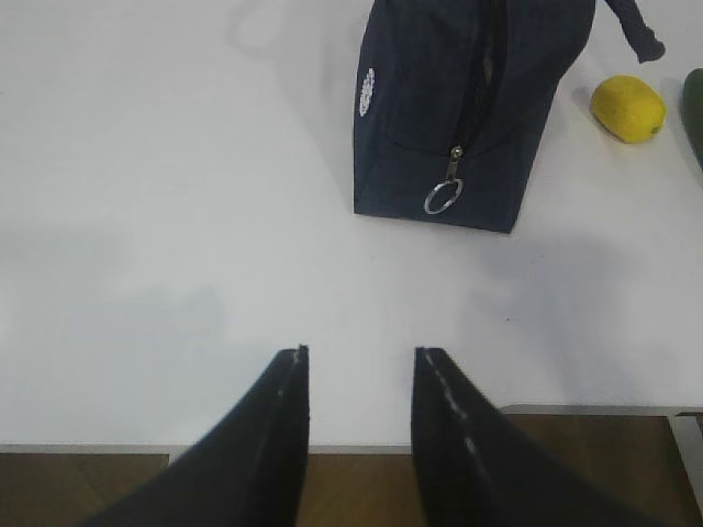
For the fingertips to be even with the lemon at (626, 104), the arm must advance 30.5 centimeters.
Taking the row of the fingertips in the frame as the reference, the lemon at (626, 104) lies above it.
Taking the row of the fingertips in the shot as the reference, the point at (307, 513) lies below it.
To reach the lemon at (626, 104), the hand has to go right.
